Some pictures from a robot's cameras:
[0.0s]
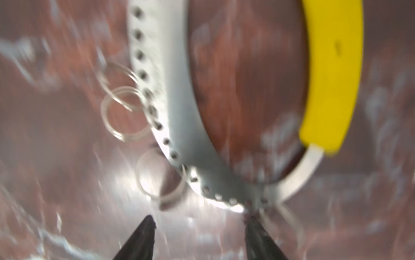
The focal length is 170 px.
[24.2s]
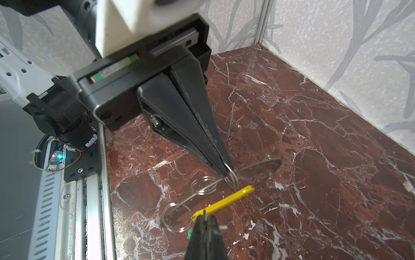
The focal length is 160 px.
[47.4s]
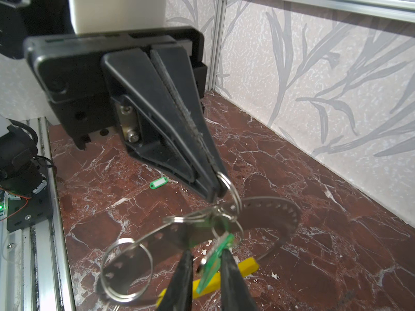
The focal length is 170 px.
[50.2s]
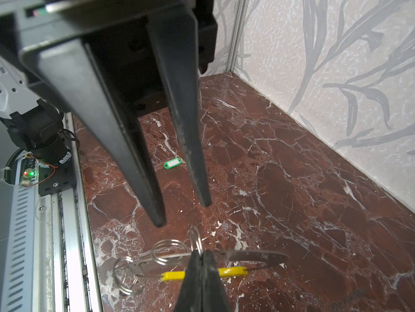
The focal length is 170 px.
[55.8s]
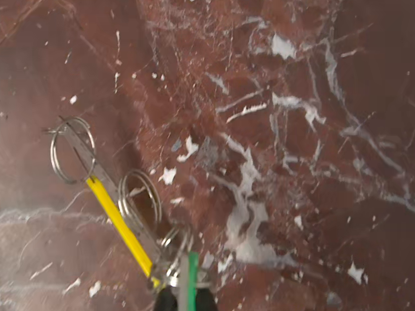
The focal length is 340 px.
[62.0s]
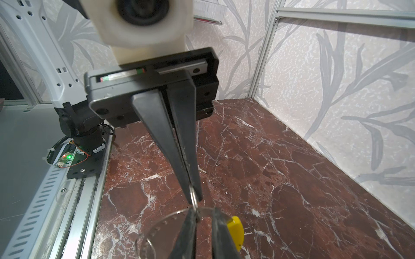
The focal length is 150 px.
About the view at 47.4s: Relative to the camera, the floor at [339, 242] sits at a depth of 40.7 centimetres.
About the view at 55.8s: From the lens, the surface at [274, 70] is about 25.3 centimetres away.
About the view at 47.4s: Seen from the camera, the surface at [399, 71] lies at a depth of 43.0 centimetres.
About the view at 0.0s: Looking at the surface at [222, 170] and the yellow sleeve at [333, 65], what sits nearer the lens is the yellow sleeve at [333, 65].
